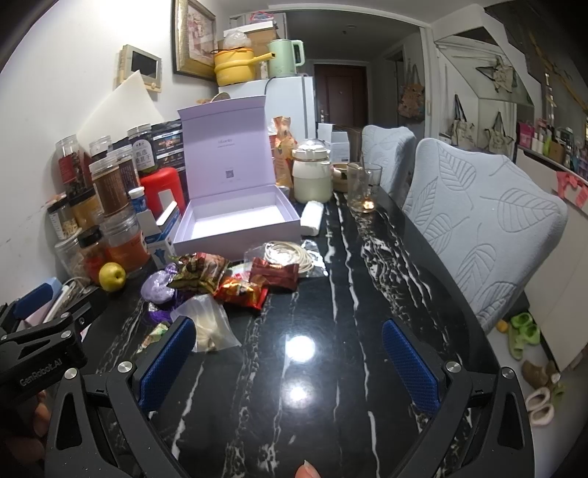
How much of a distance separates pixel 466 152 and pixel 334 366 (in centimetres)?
53.5

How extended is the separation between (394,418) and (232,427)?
0.154 m

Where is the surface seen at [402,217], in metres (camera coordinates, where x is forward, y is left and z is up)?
(0.495, -0.273, 0.082)

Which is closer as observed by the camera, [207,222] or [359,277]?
[359,277]

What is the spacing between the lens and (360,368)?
208 mm

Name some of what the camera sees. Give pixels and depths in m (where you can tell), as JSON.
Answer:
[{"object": "glass", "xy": [362, 188]}, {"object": "yellow fruit", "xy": [112, 277], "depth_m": 0.303}, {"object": "purple sachet", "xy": [157, 287], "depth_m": 0.287}, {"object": "open lilac box", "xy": [235, 230]}, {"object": "cream jar", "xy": [311, 173], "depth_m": 0.508}, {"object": "clear zip bag", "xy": [211, 324]}]

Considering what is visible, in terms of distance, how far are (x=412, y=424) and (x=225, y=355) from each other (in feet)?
0.707

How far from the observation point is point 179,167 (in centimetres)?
50.3

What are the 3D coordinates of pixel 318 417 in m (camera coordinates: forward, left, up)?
(0.169, -0.027, -0.155)

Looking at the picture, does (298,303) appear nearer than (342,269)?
Yes

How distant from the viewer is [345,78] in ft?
9.615

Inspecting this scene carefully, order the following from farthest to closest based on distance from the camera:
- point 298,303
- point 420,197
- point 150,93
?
point 150,93, point 420,197, point 298,303

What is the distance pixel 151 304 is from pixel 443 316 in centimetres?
41.1

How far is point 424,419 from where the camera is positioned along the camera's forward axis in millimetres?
144

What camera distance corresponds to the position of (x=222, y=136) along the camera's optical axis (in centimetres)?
50.6

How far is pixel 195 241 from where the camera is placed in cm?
34.7

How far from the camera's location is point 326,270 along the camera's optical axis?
0.353 m

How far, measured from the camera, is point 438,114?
1390 millimetres
